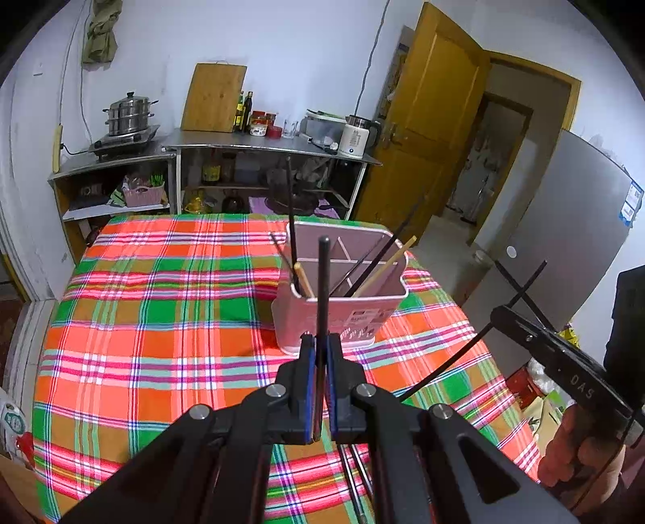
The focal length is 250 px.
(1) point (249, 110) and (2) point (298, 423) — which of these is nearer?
(2) point (298, 423)

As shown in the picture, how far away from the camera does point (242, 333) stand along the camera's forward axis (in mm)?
311

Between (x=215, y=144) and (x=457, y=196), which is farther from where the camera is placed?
(x=457, y=196)

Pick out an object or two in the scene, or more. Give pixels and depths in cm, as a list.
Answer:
- plaid-clothed table (161, 322): 28.3 cm
- pink plastic divided holder (342, 318): 28.7 cm

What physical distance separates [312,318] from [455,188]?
144.54 inches

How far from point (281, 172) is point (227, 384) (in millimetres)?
1456

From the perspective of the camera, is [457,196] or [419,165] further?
[457,196]

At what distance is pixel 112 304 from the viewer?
27.3cm

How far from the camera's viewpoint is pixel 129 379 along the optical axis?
0.212 meters

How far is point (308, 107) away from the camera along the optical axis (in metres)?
1.340

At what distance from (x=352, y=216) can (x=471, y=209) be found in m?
2.942

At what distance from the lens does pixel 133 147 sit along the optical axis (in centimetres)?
76.5

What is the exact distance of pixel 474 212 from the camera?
11.229 ft

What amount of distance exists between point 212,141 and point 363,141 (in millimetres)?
782

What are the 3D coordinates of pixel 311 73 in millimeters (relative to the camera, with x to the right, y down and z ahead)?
(-50, -1284, 1175)

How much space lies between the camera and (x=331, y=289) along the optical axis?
11.93 inches

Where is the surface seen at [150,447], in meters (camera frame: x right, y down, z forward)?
(-0.047, 0.047, 0.044)

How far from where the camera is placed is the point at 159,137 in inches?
39.82
